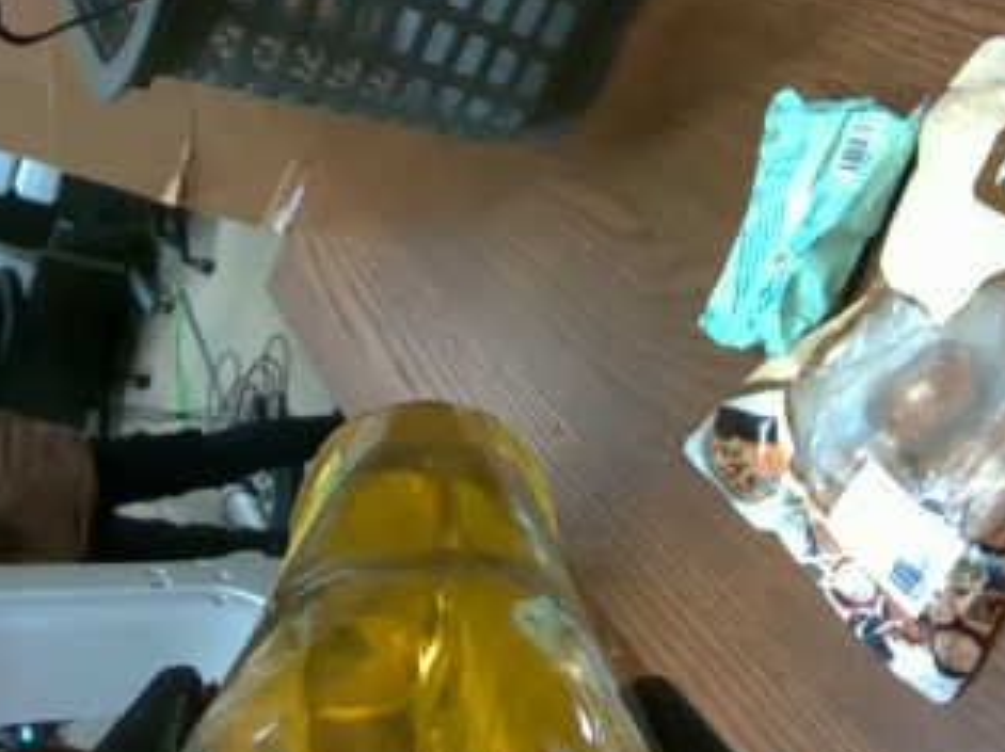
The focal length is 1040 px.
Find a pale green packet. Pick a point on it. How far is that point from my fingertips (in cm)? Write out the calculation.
Where the fingertips would meet: at (446, 729), depth ≈ 9.5 cm
Pale green packet: at (836, 145), depth ≈ 44.2 cm
Ahead = object depth - fingertip depth = 44.2 - 9.5 = 34.7 cm
Right of the fingertips ≈ 16.6 cm
Down from the fingertips ≈ -12.1 cm
Total distance = √(ahead² + right² + down²) = √(34.7² + 16.6² + (-12.1)²) = 40.3 cm
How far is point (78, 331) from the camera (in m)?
3.425
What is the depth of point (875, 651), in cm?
41.9
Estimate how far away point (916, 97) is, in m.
0.451
